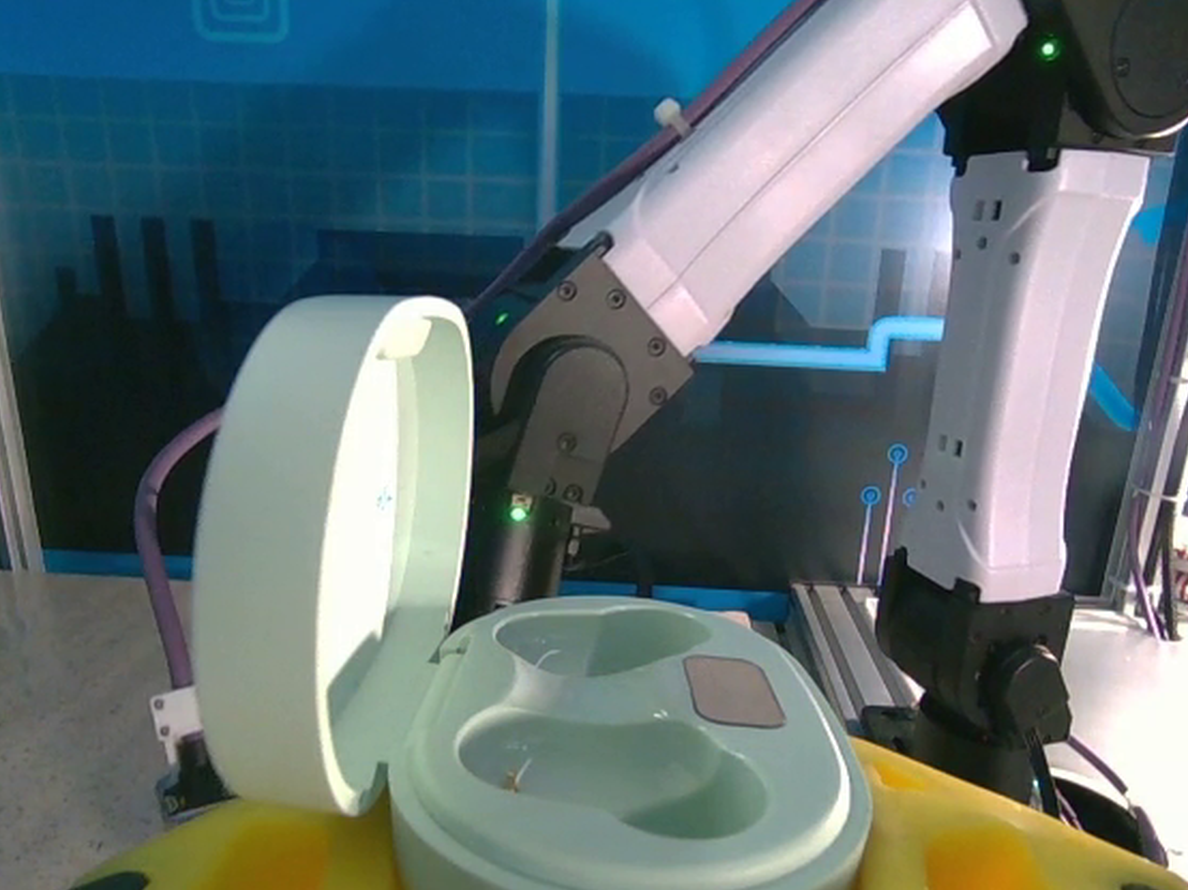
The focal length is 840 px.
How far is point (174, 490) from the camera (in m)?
0.77
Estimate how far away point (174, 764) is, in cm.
27.7
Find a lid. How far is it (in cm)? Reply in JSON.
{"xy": [327, 575], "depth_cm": 6.7}
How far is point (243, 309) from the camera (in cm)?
71.6
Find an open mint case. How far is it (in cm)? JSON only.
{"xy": [640, 777], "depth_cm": 7.8}
